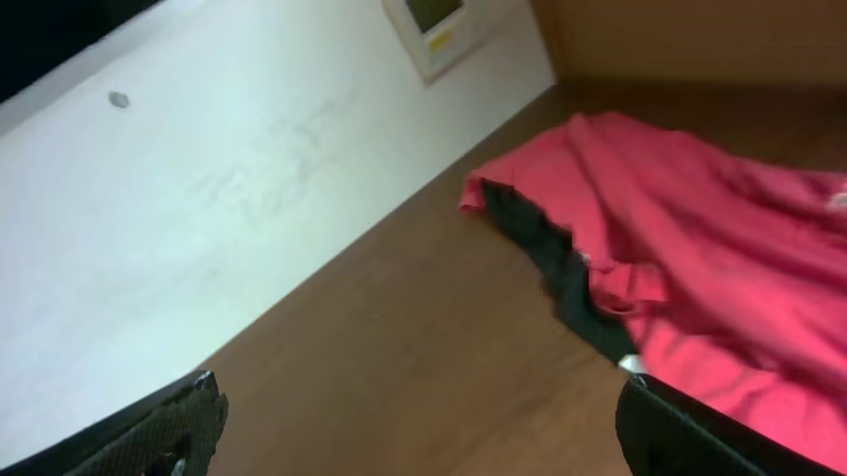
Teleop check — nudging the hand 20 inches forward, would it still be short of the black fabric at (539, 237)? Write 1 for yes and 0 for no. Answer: 0
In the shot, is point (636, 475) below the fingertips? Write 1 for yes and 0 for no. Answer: 1
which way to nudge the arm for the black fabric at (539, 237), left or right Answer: right
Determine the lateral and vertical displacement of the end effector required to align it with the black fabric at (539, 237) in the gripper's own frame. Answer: right: 4.8 inches / down: 4.6 inches
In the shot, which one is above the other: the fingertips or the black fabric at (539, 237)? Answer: the black fabric at (539, 237)
